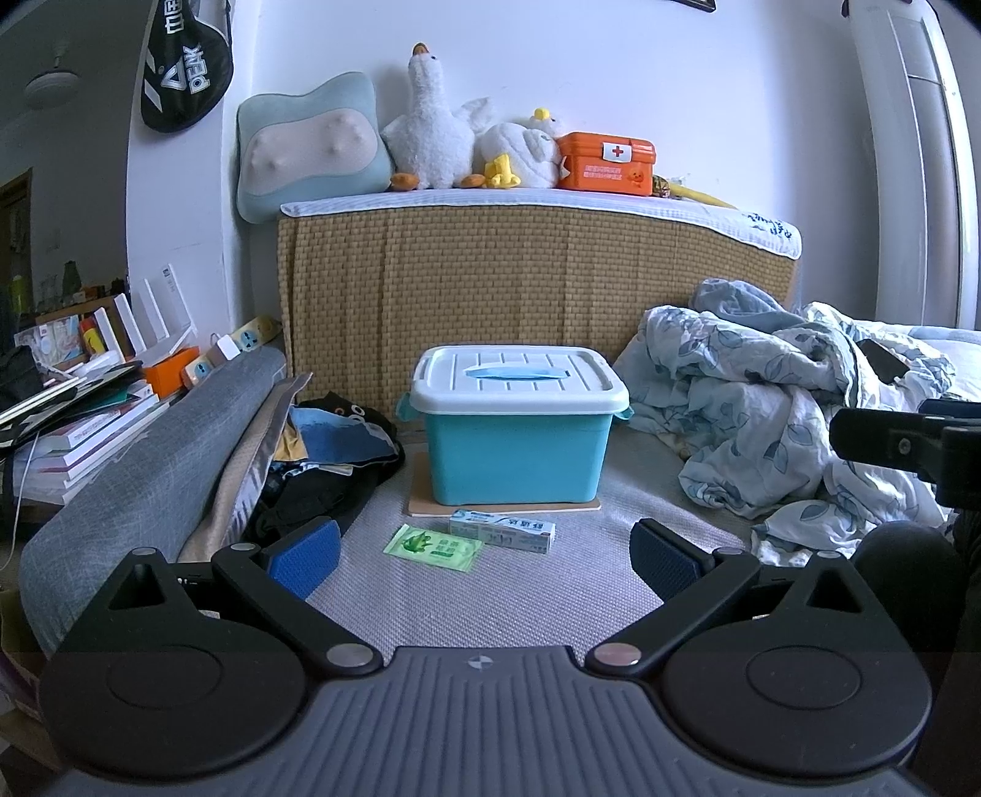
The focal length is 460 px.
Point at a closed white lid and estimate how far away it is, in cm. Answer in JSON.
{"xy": [515, 374], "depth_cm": 58.0}
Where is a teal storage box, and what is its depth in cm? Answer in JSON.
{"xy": [519, 453], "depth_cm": 54.6}
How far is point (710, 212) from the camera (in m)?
0.827
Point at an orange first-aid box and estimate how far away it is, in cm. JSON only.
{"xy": [606, 163], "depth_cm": 78.6}
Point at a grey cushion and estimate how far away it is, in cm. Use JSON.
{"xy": [160, 465], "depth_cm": 34.5}
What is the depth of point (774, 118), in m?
0.878
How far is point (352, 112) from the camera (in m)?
0.715
